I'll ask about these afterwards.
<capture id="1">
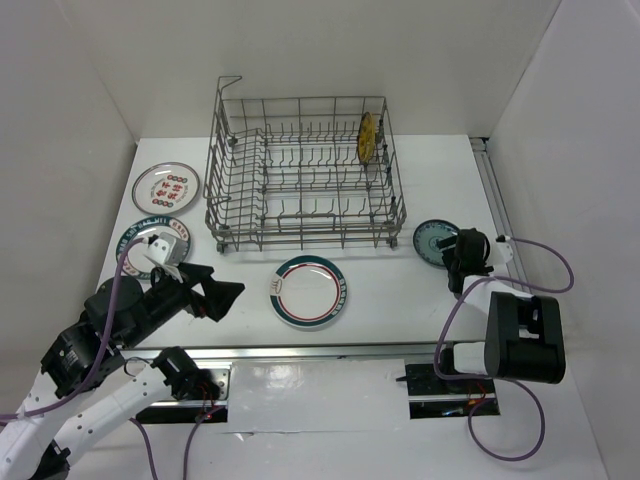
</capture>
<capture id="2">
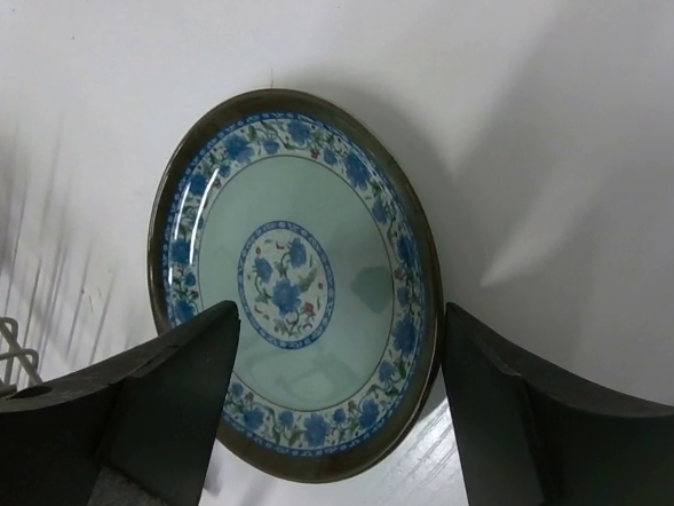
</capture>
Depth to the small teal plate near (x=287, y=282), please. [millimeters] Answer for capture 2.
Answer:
Maybe 175mm.
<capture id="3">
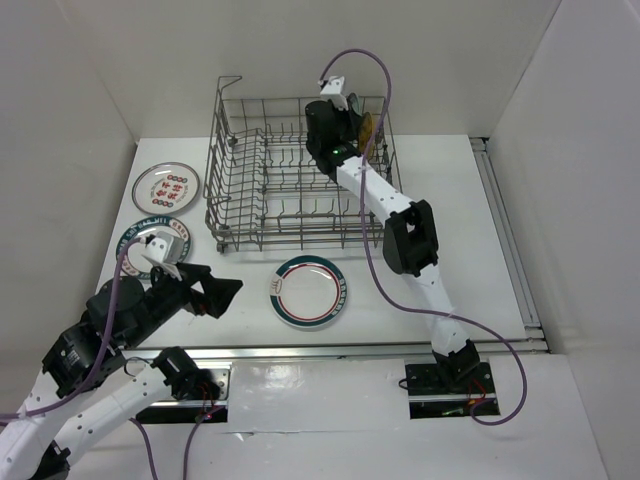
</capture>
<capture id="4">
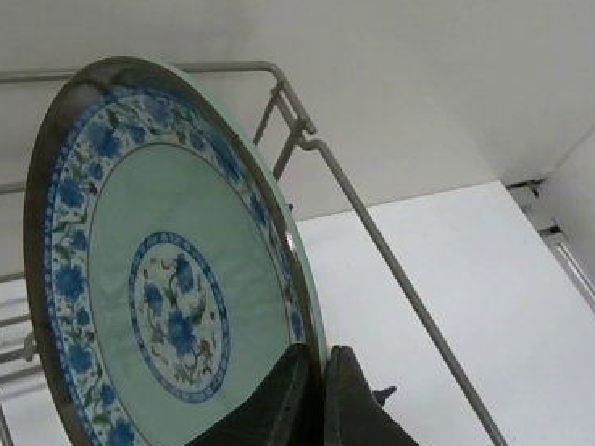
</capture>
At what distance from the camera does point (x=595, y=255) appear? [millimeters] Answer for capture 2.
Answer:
About 121mm from the camera.
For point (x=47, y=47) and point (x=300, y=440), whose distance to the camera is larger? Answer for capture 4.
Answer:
Point (x=47, y=47) is farther.
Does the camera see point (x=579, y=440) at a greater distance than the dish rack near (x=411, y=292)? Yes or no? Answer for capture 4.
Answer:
yes
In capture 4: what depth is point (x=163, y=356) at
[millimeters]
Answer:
It's roughly 194mm from the lens.
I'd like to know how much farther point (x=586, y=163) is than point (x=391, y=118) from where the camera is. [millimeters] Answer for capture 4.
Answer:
Point (x=586, y=163) is farther by 186mm.
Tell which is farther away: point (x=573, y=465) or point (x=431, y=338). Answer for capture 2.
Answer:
Point (x=431, y=338) is the more distant one.
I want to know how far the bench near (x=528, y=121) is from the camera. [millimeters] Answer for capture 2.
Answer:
Roughly 128mm.
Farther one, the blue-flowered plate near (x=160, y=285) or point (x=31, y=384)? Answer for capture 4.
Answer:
Point (x=31, y=384), by depth.
